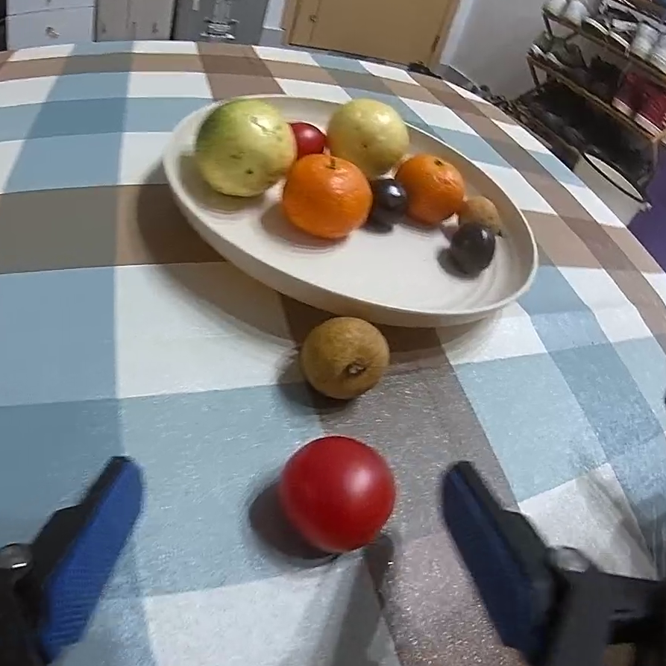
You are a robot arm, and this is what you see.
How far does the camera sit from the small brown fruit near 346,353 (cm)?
14.4 cm

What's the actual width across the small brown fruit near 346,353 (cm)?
2.8 cm

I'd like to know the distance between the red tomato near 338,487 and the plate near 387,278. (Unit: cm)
12.1 cm

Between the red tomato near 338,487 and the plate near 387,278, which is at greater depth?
The plate

